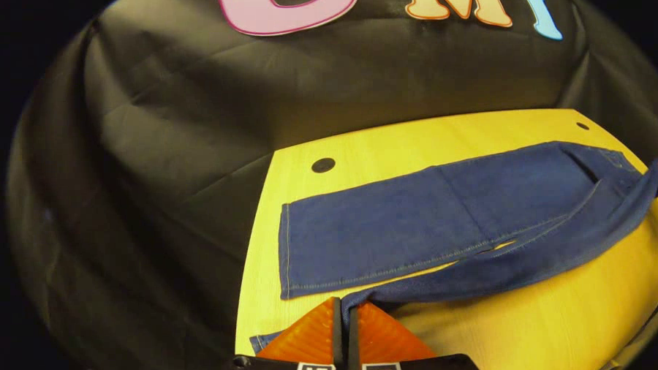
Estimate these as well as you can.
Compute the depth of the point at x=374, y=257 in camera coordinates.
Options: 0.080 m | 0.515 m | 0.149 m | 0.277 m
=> 0.277 m
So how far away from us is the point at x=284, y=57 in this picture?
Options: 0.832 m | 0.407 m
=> 0.407 m
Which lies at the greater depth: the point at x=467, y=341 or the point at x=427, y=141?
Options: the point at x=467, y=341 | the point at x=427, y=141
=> the point at x=427, y=141
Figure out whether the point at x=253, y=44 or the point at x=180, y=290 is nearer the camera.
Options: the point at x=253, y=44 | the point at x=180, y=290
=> the point at x=253, y=44
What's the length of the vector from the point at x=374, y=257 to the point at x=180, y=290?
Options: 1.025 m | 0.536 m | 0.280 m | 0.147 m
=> 0.536 m
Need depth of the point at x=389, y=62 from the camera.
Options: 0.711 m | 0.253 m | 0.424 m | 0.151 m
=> 0.424 m
